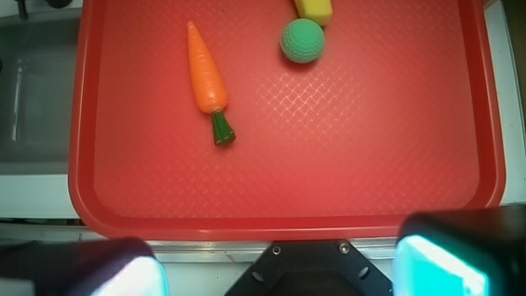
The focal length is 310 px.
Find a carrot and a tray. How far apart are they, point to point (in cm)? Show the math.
Carrot: pixel (209, 92), depth ~ 28.1 cm
Tray: pixel (365, 137), depth ~ 29.1 cm
Difference in the image plane ~ 15.1 cm
Depth difference = 29.1 - 28.1 = 1.0 cm
Straight-line distance = sqrt(difference in the image plane**2 + depth difference**2) = sqrt(15.1**2 + 1.0**2) = 15.1 cm
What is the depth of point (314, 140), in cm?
29.0
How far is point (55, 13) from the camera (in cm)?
31.8
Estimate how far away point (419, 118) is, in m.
0.293
